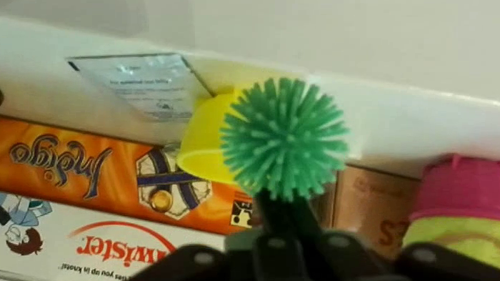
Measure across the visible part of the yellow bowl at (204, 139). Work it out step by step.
Physical size ≈ 4.3 cm
Edges: (207, 180), (210, 98)
Size in the image = √((210 − 207)² + (180 − 98)²) = 82 px
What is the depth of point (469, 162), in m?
0.273
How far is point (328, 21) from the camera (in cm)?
22.6
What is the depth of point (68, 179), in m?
0.353
